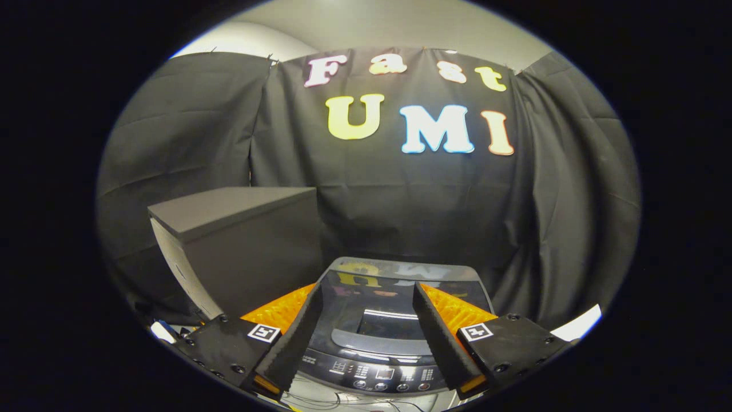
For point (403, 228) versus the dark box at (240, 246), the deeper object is point (403, 228).
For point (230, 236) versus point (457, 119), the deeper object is point (457, 119).
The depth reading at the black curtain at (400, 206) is 919mm.
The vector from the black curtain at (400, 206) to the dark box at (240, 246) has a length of 776mm.
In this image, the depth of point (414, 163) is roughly 875mm.
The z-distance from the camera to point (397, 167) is 896mm.
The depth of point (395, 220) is 933mm.
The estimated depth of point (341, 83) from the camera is 846mm.
